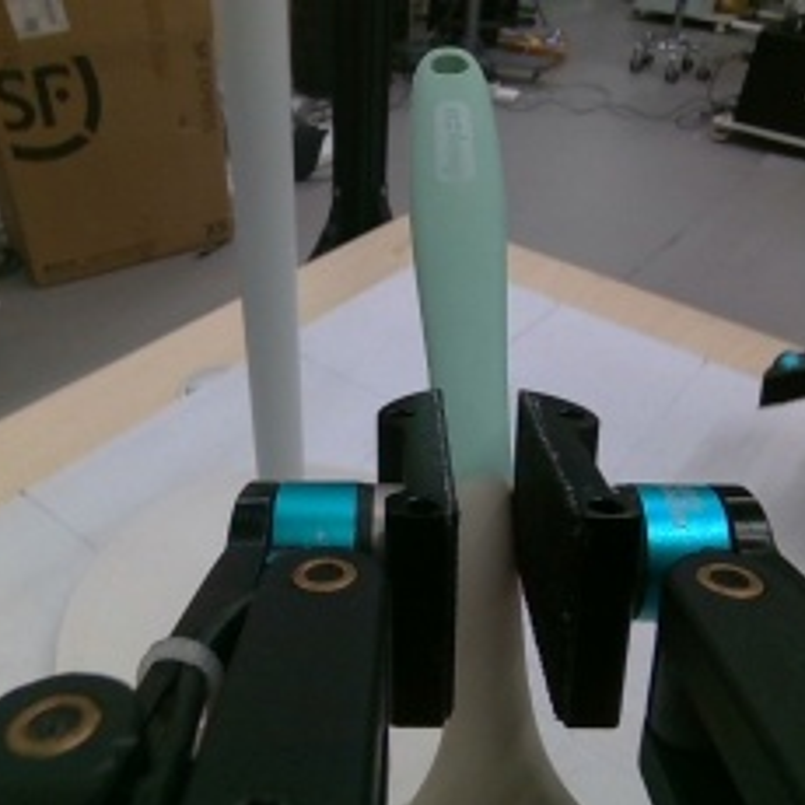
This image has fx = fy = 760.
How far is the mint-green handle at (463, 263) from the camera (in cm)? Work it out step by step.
Real size ≈ 1.5 cm
Edge pixels: (419, 265), (506, 263)
Size in pixels = sqrt((506 - 419)^2 + (265 - 263)^2) = 87 px
Depth = focal length * real size / size in pixels = 760 * 1.5 / 87 = 13.1 cm
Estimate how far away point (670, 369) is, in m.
0.568
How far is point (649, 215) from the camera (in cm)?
248.7
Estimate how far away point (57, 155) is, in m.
1.715
